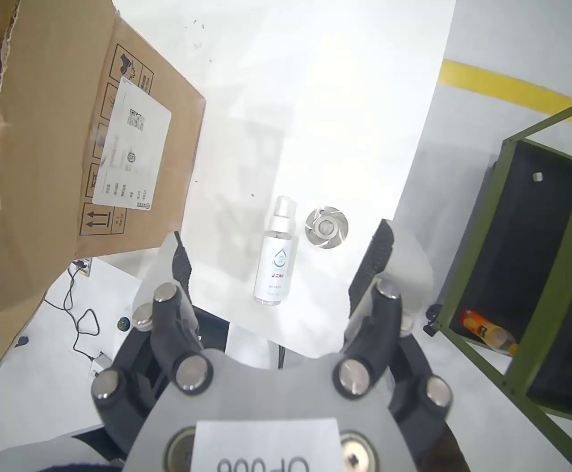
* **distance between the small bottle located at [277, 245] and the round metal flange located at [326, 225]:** 7.5 cm
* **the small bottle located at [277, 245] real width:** 3.7 cm
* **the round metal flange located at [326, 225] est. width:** 5.7 cm
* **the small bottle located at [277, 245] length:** 14.3 cm
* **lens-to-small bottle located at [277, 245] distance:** 27.1 cm
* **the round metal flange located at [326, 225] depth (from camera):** 29.2 cm
